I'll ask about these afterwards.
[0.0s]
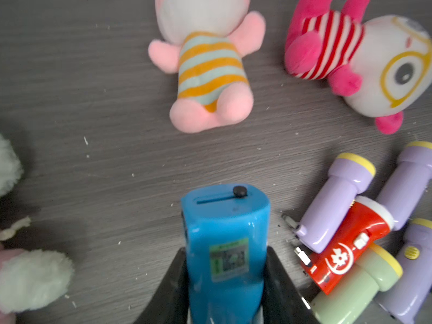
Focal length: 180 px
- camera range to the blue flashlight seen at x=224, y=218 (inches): 2.5
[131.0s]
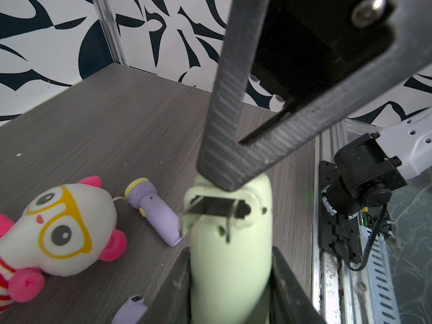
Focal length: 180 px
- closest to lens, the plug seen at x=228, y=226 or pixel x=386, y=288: plug seen at x=228, y=226
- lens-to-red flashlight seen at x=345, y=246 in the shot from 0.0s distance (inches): 8.2
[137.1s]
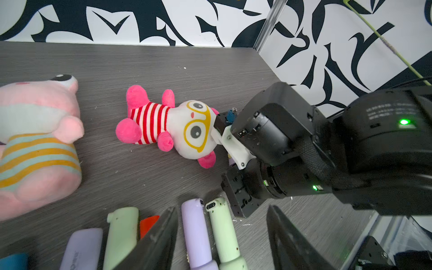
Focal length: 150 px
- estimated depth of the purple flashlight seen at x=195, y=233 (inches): 9.2
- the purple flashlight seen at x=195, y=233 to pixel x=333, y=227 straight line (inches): 13.4
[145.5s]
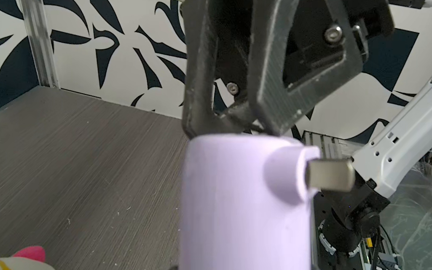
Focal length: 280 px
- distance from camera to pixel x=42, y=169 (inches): 22.2
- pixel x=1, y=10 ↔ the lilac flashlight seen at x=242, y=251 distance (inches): 32.9
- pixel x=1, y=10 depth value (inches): 26.6
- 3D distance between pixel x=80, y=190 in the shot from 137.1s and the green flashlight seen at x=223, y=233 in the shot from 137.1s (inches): 9.5
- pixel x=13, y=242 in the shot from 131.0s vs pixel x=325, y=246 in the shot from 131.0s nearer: pixel x=13, y=242 in the shot from 131.0s
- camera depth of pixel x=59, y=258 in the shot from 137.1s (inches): 7.9
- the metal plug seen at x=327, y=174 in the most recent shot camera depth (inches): 2.5
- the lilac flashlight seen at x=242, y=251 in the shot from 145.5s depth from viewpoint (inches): 2.7
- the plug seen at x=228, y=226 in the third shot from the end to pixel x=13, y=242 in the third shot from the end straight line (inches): 11.7
